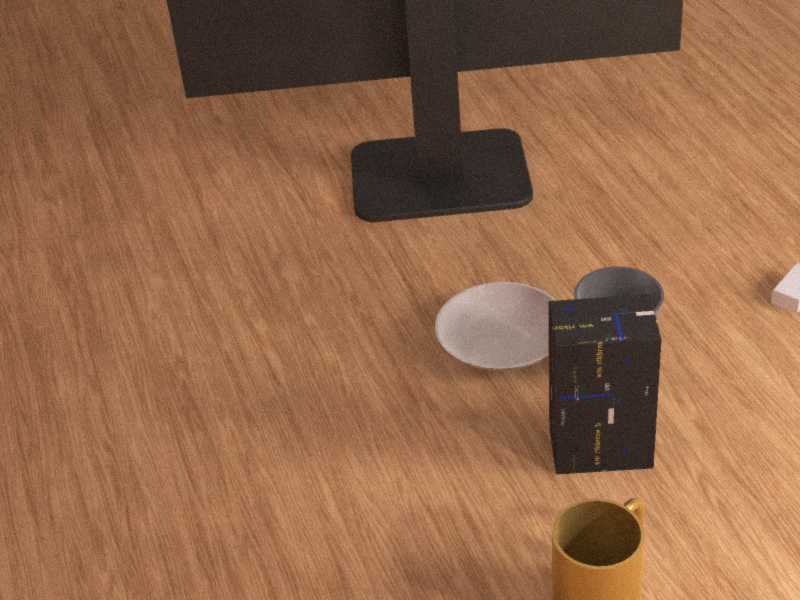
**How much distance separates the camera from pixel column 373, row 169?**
Estimated at 175 centimetres.

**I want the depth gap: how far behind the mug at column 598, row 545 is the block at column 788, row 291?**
I'd say 27 centimetres.

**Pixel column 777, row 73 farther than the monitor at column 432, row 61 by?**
by 27 centimetres

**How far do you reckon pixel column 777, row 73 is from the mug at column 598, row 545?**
Around 90 centimetres.

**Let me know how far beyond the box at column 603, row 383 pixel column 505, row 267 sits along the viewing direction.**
Estimated 33 centimetres.

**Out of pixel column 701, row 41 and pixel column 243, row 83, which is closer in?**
Pixel column 243, row 83, I think.

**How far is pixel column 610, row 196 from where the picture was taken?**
The camera is 169 centimetres from pixel column 610, row 196.

